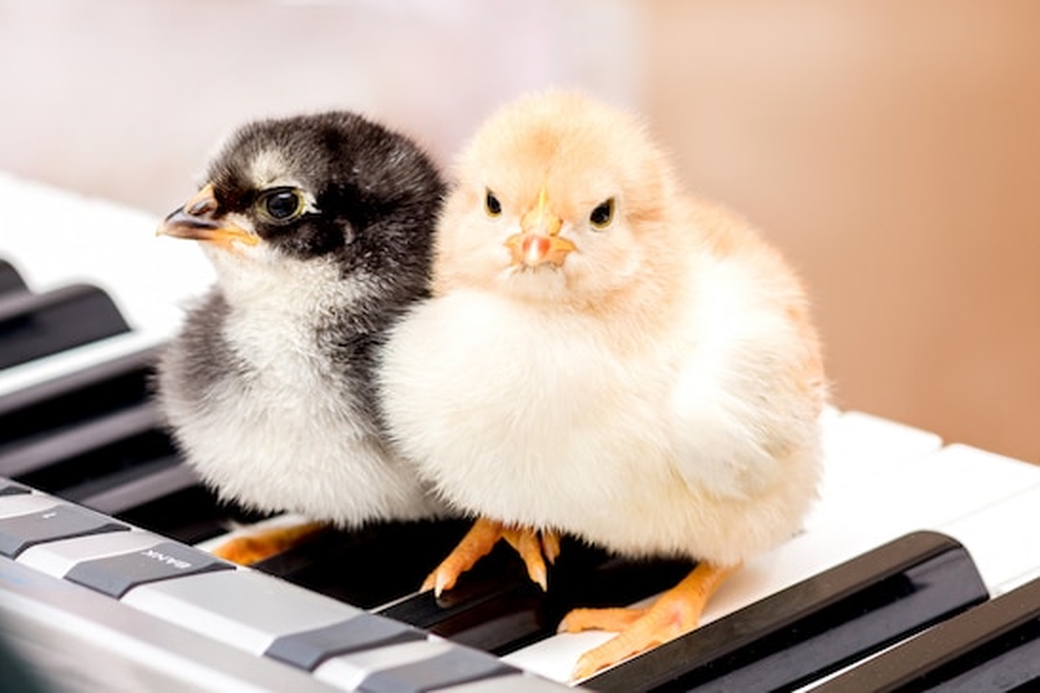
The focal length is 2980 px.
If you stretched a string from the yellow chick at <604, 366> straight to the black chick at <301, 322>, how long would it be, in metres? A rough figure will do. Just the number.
0.06
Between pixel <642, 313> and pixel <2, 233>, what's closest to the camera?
pixel <642, 313>
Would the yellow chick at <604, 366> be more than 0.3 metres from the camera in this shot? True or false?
True
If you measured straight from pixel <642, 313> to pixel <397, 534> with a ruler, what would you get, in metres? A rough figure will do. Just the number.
0.08
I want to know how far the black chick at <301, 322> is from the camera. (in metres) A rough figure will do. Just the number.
0.50
